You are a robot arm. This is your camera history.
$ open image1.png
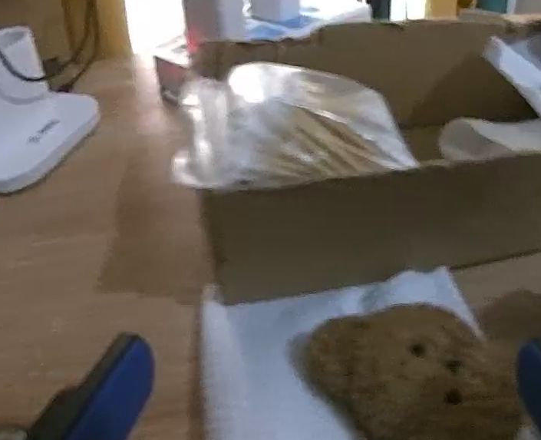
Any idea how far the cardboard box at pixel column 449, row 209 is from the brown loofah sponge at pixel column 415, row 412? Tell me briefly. Roughly 7.3 cm in a straight line.
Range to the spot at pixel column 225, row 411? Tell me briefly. 14.0 cm or so.
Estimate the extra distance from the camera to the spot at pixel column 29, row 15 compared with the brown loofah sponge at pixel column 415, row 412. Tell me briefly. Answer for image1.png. Roughly 19.9 cm.
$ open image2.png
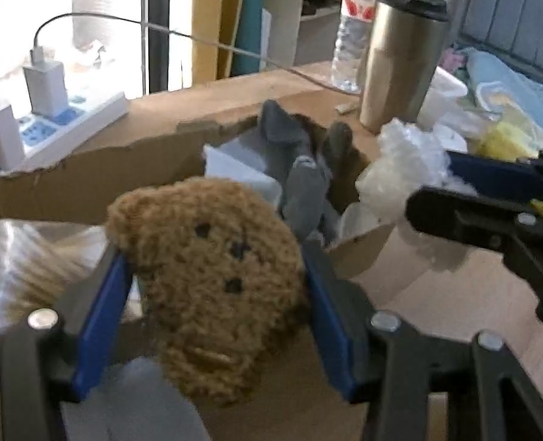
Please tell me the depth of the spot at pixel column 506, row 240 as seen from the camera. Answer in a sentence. Its depth is about 11.2 cm.
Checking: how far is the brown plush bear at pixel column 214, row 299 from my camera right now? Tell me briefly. Around 9.8 cm.
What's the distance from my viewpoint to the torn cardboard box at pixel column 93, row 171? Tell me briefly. Depth: 22.8 cm.
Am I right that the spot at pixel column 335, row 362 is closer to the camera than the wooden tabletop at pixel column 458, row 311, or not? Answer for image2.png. yes
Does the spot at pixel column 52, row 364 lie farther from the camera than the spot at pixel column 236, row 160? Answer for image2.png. no
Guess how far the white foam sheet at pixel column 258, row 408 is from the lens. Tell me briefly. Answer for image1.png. 13.8 cm, roughly.
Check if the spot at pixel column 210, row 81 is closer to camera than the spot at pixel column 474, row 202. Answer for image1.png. no
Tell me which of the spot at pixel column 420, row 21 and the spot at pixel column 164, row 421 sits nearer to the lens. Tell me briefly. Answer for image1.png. Closer: the spot at pixel column 164, row 421
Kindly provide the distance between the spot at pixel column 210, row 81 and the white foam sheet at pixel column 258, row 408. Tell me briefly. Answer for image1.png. Straight line: 12.7 cm.
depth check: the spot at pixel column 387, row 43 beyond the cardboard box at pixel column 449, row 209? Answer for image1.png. yes
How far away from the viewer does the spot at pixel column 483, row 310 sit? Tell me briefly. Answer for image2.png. 26.3 cm or so.
